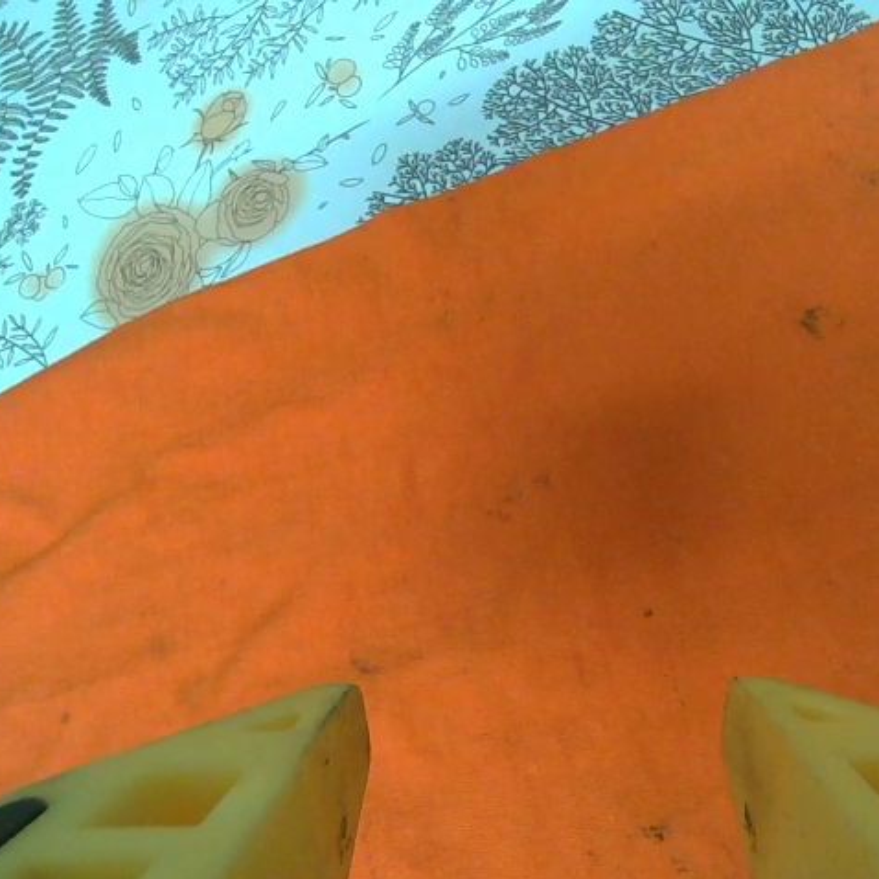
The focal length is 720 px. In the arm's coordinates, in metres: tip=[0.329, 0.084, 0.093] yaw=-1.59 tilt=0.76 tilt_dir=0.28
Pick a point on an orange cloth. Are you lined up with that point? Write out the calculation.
Orange cloth: at (738, 387)
Where the gripper would land if lowered straight down: (632, 686)
Offset right in the picture ≈ 0.030 m
Offset up in the picture ≈ 0.069 m
Picture right, in the arm's axes = (cos(yaw), sin(yaw)) = (cos(-1.59), sin(-1.59)) = (-0.019, -1.000)
Picture up, in the arm's axes = (-sin(yaw), cos(yaw)) = (1.000, -0.019)
Move = offset right * picture right + offset up * picture up = 0.030 * (-0.019, -1.000) + 0.069 * (1.000, -0.019) = (0.068, -0.031) m
Target = tip + move = (0.329, 0.084) + (0.068, -0.031) = (0.397, 0.053) m
Length of the move = sqrt(0.068^2 + (-0.031)^2) = 0.075 m
Lined up (within 0.02 m)? 0.075 >= 0.02, so no
